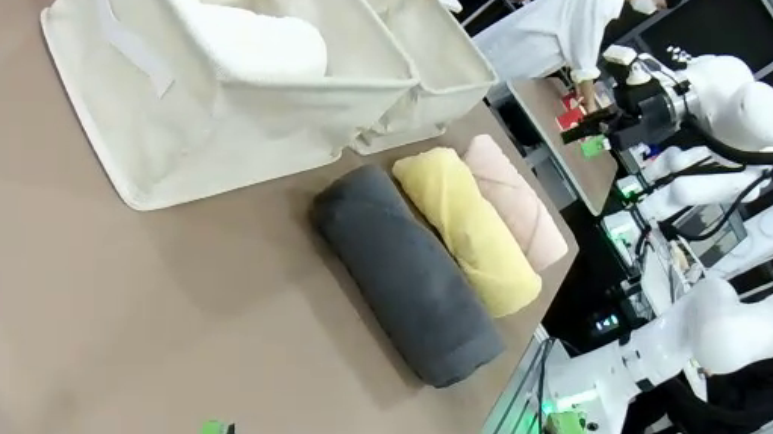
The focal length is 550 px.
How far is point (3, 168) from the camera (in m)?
0.299
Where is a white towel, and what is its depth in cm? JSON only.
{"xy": [254, 47], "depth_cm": 44.0}
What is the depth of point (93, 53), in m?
0.347
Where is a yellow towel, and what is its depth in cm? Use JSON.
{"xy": [439, 183], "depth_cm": 62.2}
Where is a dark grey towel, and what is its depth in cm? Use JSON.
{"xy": [425, 307], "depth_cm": 46.6}
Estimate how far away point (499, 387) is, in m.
0.610
